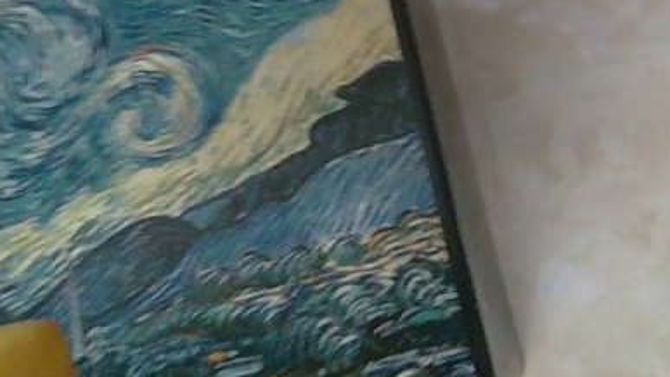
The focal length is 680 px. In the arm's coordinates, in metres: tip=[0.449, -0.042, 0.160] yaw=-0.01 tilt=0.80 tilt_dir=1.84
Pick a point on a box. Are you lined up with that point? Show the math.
Box: at (142, 121)
Going straight down, the gripper lands at: (484, 341)
Error right in the picture ~ -0.092 m
Error up in the picture ~ 0.057 m
Picture right, in the arm's axes = (cos(yaw), sin(yaw)) = (cos(-0.01), sin(-0.01)) = (1.000, -0.010)
Picture up, in the arm's axes = (-sin(yaw), cos(yaw)) = (0.010, 1.000)
Move = error right * picture right + error up * picture up = -0.092 * (1.000, -0.010) + 0.057 * (0.010, 1.000) = (-0.091, 0.058) m
New position = tip + move = (0.449, -0.042) + (-0.091, 0.058) = (0.358, 0.016) m
Distance to move = sqrt((-0.091)**2 + 0.058**2) = 0.108 m
Lined up (within 0.02 m)? 0.108 >= 0.02, so no
